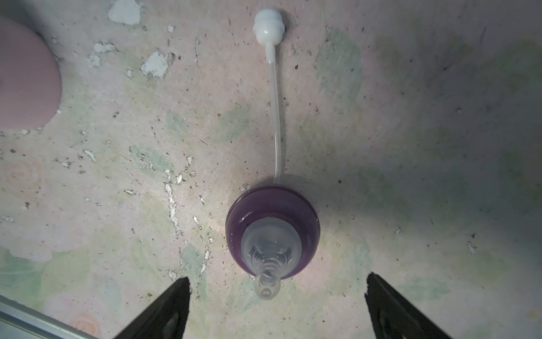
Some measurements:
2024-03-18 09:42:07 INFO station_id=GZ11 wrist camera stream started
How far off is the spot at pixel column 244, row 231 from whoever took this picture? ~12.2 cm
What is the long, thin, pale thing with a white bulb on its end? A thin tube or straw
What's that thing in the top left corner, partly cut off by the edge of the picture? A rounded pink object
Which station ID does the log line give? The log gives the station ID as GZ11.
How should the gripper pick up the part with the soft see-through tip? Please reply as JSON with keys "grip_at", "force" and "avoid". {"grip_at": "opposite sides of the round rim", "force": "gentle", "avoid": "squeezing or pulling the soft tip"}
